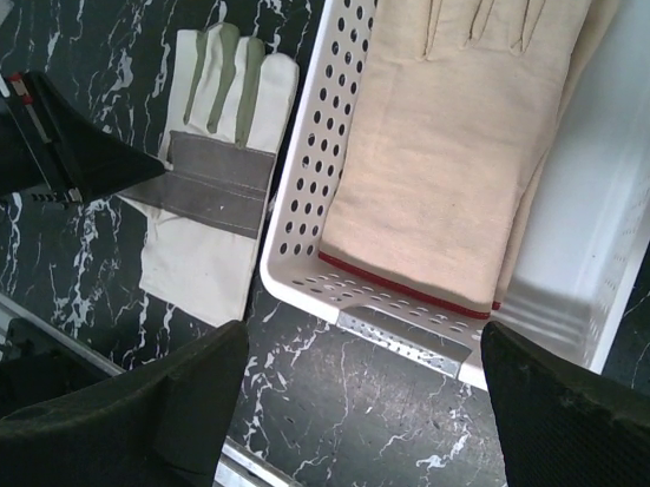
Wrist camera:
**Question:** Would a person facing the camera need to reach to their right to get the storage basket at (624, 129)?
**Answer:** No

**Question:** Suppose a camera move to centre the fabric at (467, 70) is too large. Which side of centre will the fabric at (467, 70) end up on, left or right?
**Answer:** Left

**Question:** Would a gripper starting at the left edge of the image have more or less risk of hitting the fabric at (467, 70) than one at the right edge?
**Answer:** Less

